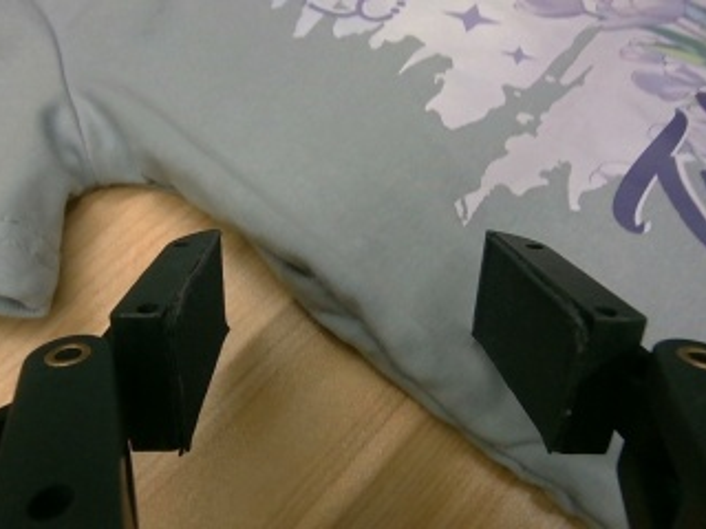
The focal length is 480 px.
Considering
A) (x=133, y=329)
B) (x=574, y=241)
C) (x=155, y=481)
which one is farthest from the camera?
(x=574, y=241)

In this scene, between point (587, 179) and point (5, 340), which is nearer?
point (5, 340)

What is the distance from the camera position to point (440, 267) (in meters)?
0.124

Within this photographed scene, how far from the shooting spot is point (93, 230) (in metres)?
0.126

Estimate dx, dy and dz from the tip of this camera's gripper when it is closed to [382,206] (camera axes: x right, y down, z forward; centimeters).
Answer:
(0.7, -1.8, 2.0)

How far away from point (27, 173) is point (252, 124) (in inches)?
2.68

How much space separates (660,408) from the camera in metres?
0.065

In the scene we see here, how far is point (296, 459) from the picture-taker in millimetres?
103

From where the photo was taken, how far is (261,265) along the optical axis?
0.123 m

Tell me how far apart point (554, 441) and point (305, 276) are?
6.7 centimetres

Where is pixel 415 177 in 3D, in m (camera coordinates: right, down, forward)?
(0.017, -0.024, 0.136)

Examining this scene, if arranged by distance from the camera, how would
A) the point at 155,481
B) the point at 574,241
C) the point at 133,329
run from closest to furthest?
the point at 133,329
the point at 155,481
the point at 574,241

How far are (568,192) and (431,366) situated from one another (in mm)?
64

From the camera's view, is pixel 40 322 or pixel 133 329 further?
pixel 40 322

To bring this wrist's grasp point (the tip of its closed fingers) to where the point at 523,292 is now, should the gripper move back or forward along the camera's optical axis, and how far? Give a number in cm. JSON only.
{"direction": "back", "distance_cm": 2.6}

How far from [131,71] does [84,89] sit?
0.051ft

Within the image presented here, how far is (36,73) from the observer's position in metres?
0.146

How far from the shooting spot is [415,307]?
0.119m

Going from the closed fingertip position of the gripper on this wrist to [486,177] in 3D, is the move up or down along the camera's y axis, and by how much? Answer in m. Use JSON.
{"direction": "up", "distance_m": 0.026}

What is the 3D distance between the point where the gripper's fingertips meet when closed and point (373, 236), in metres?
0.018

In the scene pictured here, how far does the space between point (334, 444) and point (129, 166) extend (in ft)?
0.313

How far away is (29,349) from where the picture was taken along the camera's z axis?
110 millimetres

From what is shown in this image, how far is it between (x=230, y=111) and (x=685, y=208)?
13.0cm

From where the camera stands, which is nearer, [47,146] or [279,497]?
[279,497]

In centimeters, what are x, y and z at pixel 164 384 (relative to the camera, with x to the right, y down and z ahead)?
(-2.9, 1.8, 7.1)

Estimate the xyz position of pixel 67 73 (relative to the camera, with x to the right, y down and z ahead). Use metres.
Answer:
(-0.092, -0.062, 0.146)

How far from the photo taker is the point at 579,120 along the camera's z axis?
147 mm
